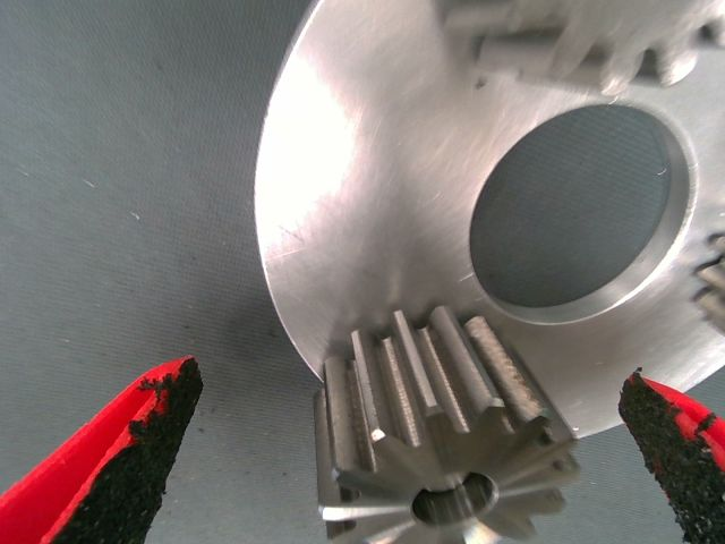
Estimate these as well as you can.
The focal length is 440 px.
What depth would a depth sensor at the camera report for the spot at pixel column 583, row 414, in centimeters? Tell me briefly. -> Estimated at 12.6 cm.
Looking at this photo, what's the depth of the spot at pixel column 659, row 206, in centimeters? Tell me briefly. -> Approximately 10.5 cm.
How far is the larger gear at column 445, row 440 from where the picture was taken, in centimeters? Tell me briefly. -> Its depth is about 7.7 cm.
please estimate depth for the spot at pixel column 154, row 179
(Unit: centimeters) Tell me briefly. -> Somewhere near 8.7 cm.
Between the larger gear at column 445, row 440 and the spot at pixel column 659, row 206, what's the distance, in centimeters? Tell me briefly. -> About 7.7 cm apart.
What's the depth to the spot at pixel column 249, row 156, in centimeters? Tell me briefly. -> Somewhere near 8.7 cm.
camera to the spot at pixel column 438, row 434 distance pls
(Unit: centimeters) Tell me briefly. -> About 7.7 cm from the camera.
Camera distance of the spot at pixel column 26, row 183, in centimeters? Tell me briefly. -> 8.4 cm.
